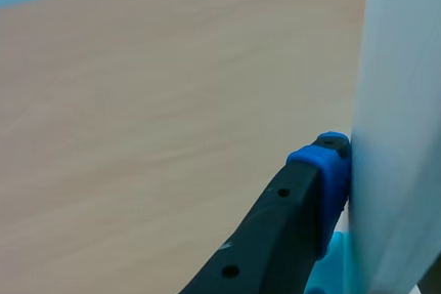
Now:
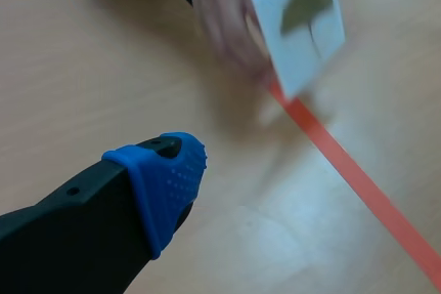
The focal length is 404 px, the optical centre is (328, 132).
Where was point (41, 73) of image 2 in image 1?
[231, 60]
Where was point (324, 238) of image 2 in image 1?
out of view
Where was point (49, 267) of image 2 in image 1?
on the gripper
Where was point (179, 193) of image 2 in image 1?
on the gripper
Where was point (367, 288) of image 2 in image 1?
out of view
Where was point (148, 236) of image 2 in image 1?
on the gripper
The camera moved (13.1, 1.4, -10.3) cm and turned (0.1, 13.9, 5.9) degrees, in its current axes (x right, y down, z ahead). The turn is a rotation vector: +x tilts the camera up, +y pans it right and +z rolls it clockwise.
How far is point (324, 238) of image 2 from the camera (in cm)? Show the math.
Match in image 1: out of view, so can't triangulate
Estimated depth ≈ 32.0 cm
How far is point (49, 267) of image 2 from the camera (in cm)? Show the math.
Match in image 1: it moves with the camera, so can't triangulate
Estimated depth ≈ 6.6 cm
